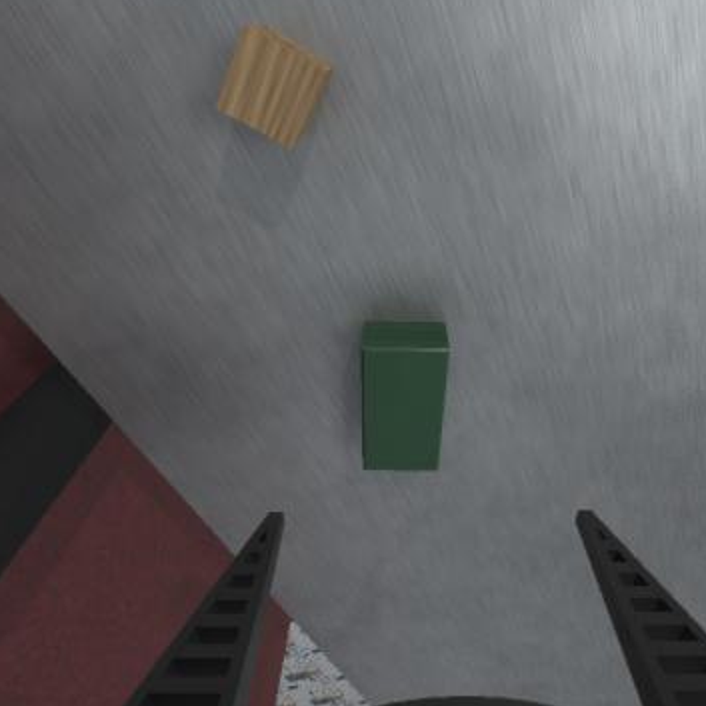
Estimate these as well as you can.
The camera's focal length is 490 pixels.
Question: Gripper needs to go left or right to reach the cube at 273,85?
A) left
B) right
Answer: A

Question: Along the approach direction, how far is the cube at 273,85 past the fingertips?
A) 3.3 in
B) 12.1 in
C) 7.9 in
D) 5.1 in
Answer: A

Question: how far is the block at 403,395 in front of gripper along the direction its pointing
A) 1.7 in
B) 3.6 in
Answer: B

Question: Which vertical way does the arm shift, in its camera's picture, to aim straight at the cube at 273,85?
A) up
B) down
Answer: A

